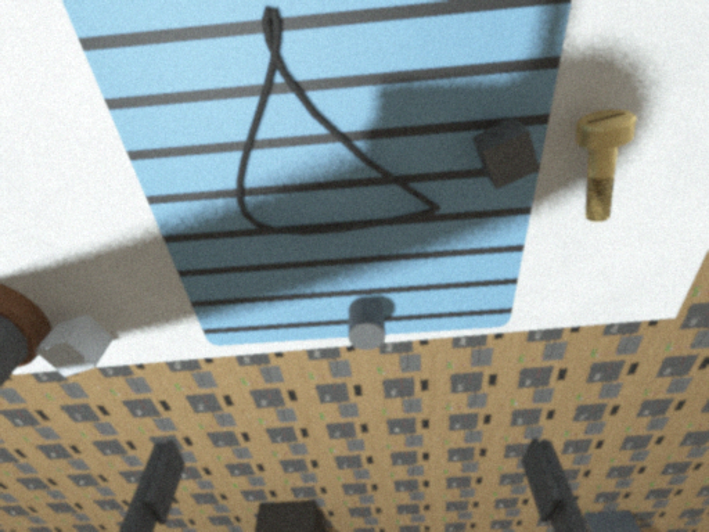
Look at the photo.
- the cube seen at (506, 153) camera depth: 0.24 metres
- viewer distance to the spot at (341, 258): 0.32 metres
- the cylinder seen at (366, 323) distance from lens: 0.31 metres
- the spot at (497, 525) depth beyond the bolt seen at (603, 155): 2.12 metres
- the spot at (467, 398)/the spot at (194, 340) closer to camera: the spot at (194, 340)
